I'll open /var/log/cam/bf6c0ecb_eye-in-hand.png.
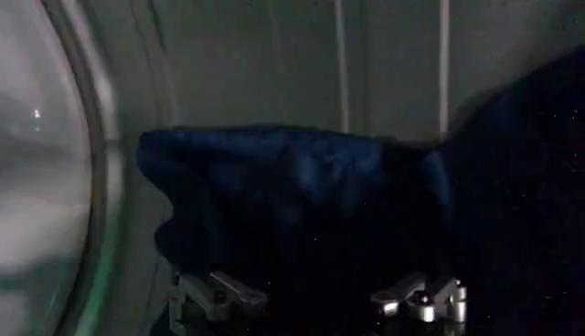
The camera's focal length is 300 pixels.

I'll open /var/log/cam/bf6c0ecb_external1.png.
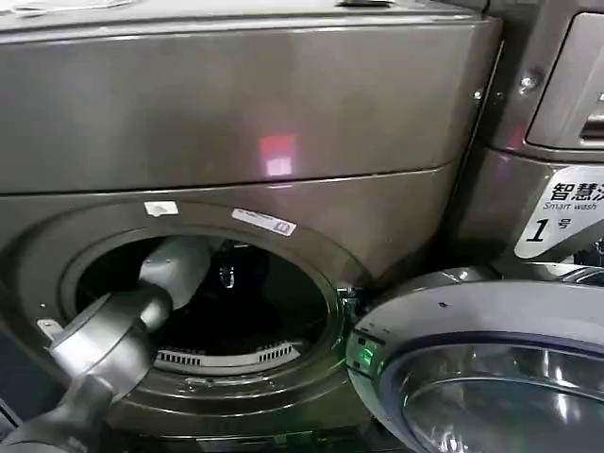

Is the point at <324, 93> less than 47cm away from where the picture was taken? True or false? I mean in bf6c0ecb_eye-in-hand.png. True
